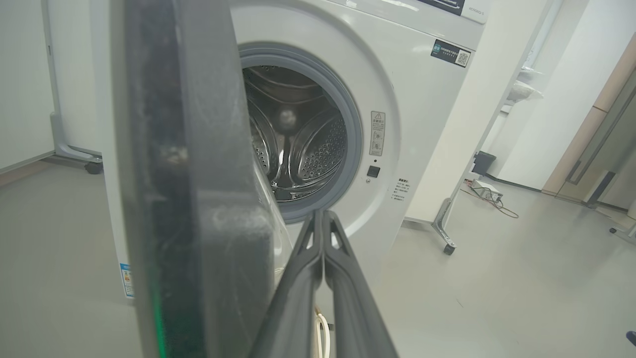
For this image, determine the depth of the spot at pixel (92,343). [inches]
The depth is 17.1 in.
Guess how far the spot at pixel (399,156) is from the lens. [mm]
Close to 427 mm.
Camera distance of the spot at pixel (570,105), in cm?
It's 243.0 cm away.
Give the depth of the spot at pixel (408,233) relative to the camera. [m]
Maybe 1.166 m.
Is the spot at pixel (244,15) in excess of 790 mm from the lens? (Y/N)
N
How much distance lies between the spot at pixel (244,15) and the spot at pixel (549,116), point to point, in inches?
Approximately 132.5 in.
